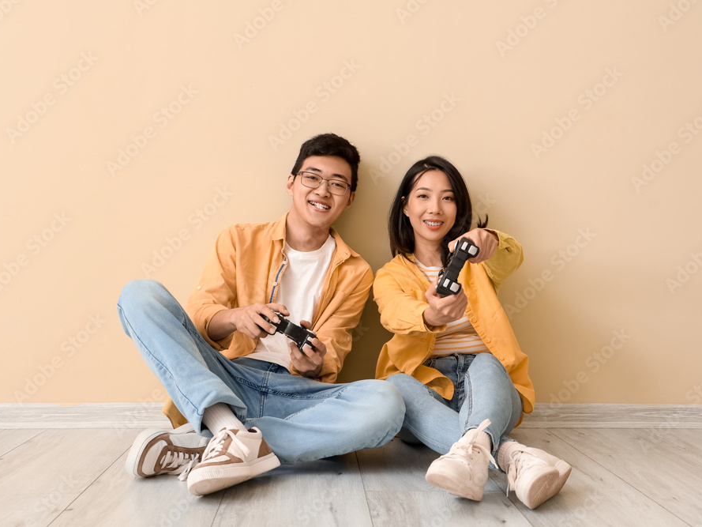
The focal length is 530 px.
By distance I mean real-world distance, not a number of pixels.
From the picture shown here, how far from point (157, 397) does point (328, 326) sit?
0.67 m

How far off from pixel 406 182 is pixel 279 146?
45cm

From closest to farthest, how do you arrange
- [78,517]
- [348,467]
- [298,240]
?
[78,517] < [348,467] < [298,240]

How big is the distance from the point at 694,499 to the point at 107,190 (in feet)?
6.07

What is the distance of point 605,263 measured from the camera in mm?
1848

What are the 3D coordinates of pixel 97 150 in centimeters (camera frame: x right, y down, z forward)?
(-85, -38, 177)

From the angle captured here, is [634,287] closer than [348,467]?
No

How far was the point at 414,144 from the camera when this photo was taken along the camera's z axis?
1.81 m

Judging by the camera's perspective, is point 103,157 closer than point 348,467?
No

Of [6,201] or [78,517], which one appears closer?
[78,517]

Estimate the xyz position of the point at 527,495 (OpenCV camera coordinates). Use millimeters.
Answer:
(349, 459, 1035)

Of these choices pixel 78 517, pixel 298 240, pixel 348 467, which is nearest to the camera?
pixel 78 517

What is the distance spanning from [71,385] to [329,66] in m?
1.37

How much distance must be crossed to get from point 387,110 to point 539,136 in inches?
21.4

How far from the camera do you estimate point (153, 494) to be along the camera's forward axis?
3.65 feet

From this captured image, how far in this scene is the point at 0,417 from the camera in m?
1.74

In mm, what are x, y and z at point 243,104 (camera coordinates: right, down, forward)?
(-363, -537, 1784)

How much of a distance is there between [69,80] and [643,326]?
2146mm

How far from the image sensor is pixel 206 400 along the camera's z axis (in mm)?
1114

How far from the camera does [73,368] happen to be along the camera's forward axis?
1764 mm

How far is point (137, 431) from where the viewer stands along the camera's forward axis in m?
1.71

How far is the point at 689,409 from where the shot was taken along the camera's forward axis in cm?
185

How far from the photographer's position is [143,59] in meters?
1.77
